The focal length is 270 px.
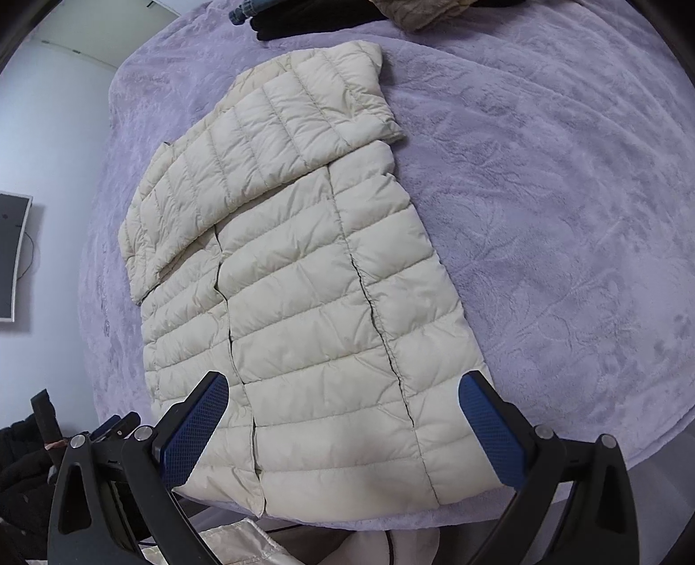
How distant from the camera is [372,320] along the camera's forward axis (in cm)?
17.2

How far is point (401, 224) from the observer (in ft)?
0.58

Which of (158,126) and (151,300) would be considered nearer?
(151,300)

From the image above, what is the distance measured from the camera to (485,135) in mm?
171

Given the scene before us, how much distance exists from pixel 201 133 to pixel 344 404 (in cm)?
36.2

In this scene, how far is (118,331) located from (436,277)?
533mm

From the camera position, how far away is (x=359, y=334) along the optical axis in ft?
0.56

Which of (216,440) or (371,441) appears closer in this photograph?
(371,441)

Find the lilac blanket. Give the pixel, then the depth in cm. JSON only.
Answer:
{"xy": [572, 214], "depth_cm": 13.8}

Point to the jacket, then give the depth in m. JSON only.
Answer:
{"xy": [314, 304], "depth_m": 0.186}

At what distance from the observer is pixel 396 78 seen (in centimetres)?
21.7

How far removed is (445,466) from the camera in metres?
0.13

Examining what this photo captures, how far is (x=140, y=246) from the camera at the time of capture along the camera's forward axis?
0.32m

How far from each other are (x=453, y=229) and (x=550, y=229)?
7.2 cm

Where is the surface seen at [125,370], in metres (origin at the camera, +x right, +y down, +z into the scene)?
(-0.402, 0.153, 0.353)

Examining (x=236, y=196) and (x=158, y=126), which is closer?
(x=236, y=196)

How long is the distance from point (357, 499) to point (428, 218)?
0.20 metres

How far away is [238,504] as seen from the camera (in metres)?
0.17

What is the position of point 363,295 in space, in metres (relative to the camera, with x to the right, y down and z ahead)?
(0.010, 0.008, 0.174)
